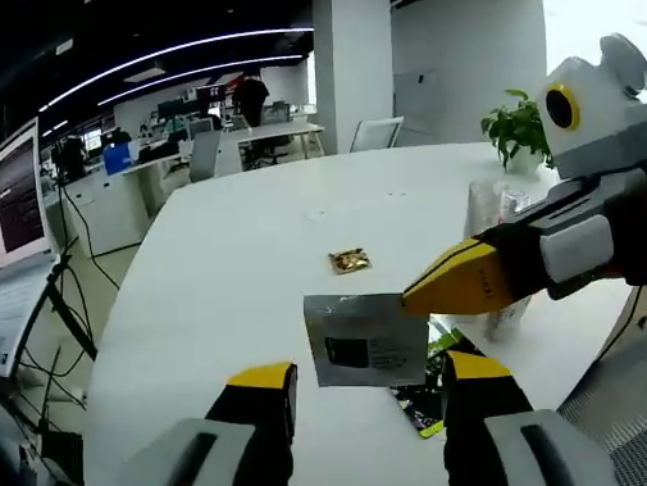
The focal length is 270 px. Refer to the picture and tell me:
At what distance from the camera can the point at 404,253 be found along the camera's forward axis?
0.465 m

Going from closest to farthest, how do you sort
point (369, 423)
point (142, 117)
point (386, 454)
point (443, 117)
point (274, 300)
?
point (386, 454) → point (369, 423) → point (274, 300) → point (443, 117) → point (142, 117)

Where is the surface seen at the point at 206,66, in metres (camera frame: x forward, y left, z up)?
(4.858, 2.859, 3.964)

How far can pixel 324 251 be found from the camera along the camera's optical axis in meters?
0.501

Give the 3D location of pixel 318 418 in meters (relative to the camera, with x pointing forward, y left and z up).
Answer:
(0.231, 0.011, -0.175)

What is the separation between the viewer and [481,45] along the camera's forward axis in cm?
194.1

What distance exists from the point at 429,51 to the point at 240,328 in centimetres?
368.6

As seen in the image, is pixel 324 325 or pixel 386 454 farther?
pixel 386 454

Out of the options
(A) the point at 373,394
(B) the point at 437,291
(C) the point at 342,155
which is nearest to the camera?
(B) the point at 437,291

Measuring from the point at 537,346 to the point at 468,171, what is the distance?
2.609 feet

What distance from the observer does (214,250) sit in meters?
0.546

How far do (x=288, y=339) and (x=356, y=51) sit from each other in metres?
3.035

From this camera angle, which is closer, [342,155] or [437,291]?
[437,291]

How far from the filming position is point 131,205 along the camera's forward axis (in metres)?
2.116

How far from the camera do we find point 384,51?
2.488 meters

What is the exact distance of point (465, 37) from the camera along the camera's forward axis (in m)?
2.067

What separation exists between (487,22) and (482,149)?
2.044m

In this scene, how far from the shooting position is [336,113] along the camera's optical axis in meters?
2.690

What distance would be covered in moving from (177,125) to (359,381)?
5.973m

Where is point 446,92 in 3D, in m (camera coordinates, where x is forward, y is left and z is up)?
(2.639, -1.418, 1.805)

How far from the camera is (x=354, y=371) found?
0.464 ft

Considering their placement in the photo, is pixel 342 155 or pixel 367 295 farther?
pixel 342 155

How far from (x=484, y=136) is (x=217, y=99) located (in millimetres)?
4493
